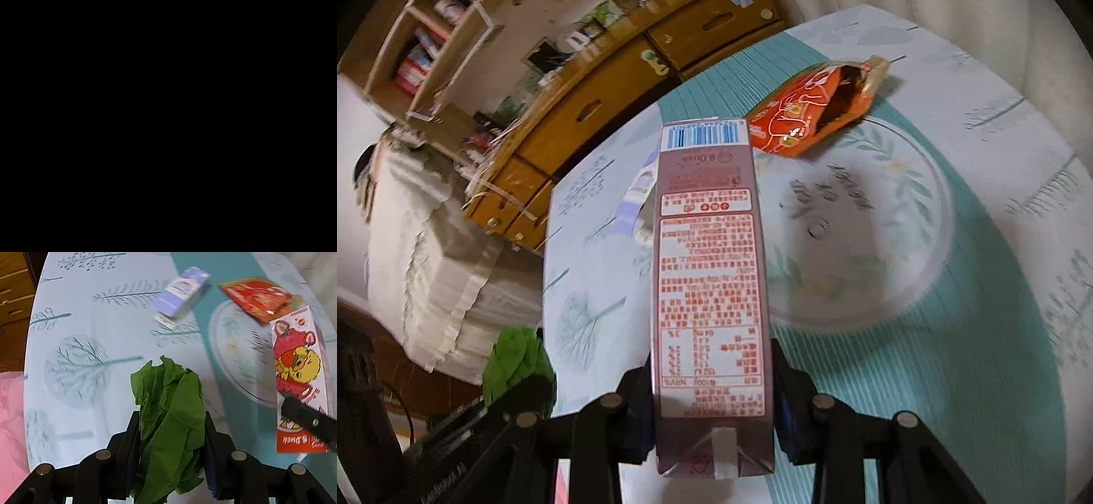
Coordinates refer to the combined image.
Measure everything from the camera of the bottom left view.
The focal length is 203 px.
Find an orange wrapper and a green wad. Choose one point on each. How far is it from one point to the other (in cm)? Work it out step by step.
Orange wrapper: pixel (259, 298), depth ≈ 31.4 cm
Green wad: pixel (170, 424), depth ≈ 9.0 cm
Offset across the image ≈ 21.6 cm
Depth offset = 31.4 − 9.0 = 22.4 cm
Distance = √(offset across the image² + depth offset²) = √(21.6² + 22.4²) = 31.1 cm
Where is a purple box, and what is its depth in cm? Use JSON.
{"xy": [182, 295], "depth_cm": 25.8}
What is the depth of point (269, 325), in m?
0.322
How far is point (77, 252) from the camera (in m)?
0.315
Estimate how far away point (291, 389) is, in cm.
15.6
